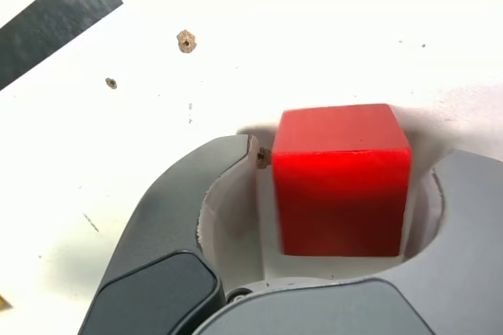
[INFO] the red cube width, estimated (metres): 0.039
